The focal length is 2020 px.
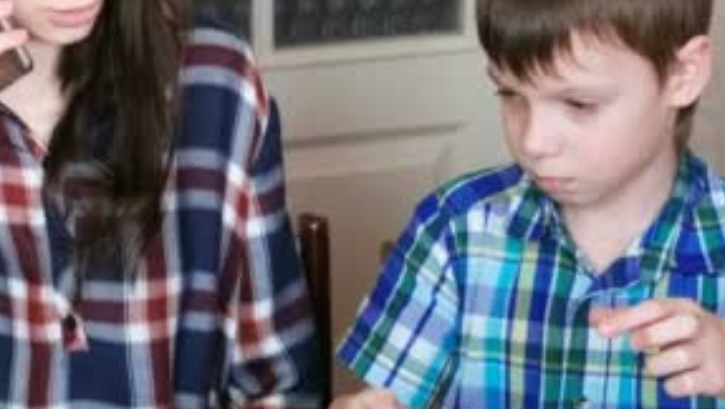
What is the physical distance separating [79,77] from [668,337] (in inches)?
22.1

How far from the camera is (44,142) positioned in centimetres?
160

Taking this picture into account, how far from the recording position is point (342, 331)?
2.56 m

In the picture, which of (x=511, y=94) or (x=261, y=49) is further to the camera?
(x=261, y=49)

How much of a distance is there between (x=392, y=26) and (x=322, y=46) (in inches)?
3.9

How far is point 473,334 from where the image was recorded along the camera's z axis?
1553mm

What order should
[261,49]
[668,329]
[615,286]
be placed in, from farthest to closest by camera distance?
[261,49], [615,286], [668,329]

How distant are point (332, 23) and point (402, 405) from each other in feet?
3.46

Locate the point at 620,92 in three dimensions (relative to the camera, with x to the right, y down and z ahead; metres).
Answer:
(0.18, -0.08, 1.43)

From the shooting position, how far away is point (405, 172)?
2552mm

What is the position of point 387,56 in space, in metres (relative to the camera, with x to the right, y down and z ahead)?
(0.03, -0.19, 2.53)

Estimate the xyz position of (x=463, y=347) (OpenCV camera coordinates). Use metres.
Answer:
(0.08, 0.11, 1.56)

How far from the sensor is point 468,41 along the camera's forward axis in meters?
2.56

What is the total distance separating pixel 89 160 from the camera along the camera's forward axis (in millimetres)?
1594

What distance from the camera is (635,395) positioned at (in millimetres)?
1527

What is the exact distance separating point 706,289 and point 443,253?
199 mm

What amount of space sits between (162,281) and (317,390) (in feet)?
0.53

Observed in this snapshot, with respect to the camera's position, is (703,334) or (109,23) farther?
(109,23)

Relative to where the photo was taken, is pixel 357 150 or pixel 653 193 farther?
pixel 357 150

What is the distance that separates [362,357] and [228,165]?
0.67 ft

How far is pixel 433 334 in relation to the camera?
5.08ft

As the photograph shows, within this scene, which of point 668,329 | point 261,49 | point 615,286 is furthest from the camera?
point 261,49

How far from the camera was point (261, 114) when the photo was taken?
1.65 meters
